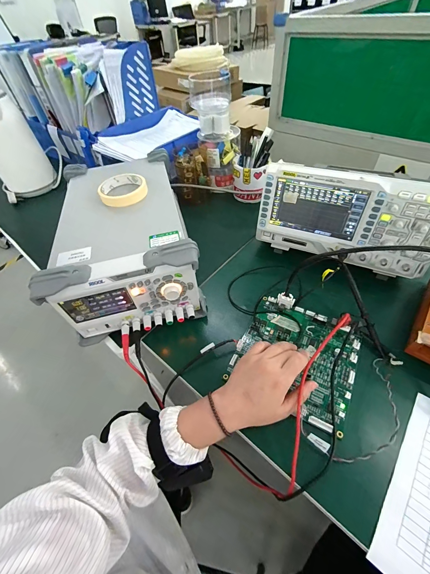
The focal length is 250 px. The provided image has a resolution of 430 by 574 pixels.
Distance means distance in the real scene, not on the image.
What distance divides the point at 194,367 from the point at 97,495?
0.641 feet

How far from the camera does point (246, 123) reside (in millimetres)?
1948

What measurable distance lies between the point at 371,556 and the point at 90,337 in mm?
473

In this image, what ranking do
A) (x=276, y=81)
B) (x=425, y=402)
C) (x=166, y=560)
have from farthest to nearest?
(x=276, y=81), (x=166, y=560), (x=425, y=402)

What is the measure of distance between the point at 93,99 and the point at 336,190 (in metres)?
0.78

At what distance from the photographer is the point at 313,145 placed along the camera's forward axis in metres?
1.25

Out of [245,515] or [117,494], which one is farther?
[245,515]

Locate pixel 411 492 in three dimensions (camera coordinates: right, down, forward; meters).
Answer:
(0.230, 0.240, 0.290)

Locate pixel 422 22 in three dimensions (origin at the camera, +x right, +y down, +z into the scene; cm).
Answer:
(72.5, -92.3, 86.5)

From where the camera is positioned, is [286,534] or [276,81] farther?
[276,81]

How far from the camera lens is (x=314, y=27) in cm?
100.7

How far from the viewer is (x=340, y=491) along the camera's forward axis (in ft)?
0.97

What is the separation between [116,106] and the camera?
2.534 ft

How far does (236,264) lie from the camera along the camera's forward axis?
0.55 m

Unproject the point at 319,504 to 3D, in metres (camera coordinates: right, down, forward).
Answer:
(0.122, 0.255, 0.291)

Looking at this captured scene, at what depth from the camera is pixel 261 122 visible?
1.98m

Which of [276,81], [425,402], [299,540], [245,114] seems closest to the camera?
[425,402]

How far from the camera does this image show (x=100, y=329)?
445 millimetres

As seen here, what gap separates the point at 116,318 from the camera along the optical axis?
428 millimetres

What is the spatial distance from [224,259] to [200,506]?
89.9 centimetres

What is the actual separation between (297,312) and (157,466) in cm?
32.4

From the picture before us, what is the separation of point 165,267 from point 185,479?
30.6 cm

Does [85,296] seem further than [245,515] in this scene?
No
